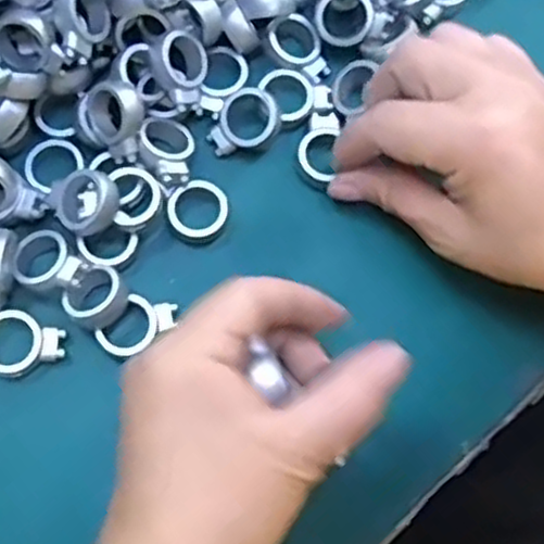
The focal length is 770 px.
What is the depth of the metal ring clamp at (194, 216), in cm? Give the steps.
Edge pixels: (198, 179), (198, 244)
Physical size: about 2.8 cm
Size in pixels = 244 - 179 = 65 px
Depth = focal length * physical size / size in pixels = 770 * 2.8 / 65 = 33.2 cm
